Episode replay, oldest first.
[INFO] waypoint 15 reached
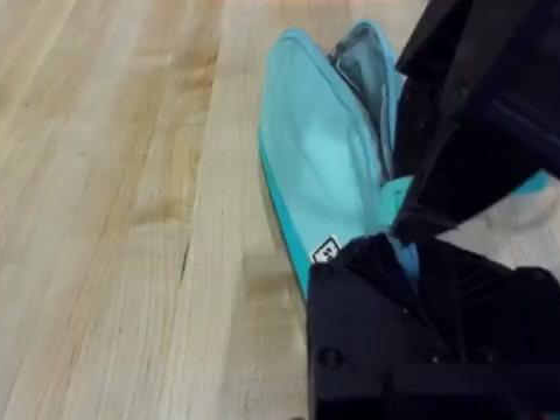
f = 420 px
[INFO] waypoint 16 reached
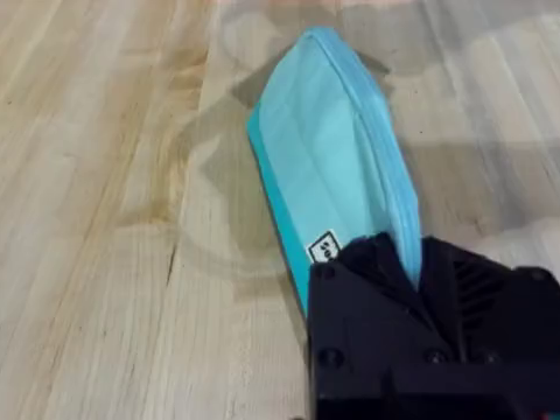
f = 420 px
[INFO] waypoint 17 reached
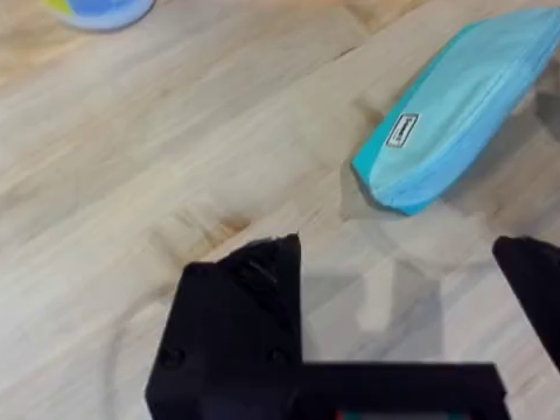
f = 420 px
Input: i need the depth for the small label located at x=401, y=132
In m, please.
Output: 0.326 meters
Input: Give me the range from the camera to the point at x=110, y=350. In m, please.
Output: 0.339 meters
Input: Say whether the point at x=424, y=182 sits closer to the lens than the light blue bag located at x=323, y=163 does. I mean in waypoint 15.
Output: Yes
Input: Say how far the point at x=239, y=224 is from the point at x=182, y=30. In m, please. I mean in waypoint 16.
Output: 0.258 meters
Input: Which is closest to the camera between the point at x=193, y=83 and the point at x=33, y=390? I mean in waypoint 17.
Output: The point at x=33, y=390
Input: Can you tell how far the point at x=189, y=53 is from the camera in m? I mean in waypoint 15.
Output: 0.435 meters
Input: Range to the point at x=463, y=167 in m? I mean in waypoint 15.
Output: 0.112 meters
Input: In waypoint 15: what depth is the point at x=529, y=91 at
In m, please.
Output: 0.093 meters
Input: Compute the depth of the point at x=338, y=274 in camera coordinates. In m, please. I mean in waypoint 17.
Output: 0.365 meters
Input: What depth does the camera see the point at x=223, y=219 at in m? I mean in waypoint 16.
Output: 0.309 meters
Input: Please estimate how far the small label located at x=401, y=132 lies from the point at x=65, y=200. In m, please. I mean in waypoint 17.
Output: 0.281 meters
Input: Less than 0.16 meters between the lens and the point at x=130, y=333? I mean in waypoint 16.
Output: No
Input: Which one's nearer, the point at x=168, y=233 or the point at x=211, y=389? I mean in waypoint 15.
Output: The point at x=211, y=389
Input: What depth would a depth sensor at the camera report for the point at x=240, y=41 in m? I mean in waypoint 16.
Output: 0.434 meters
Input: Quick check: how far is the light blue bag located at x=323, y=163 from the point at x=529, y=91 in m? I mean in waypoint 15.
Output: 0.135 meters
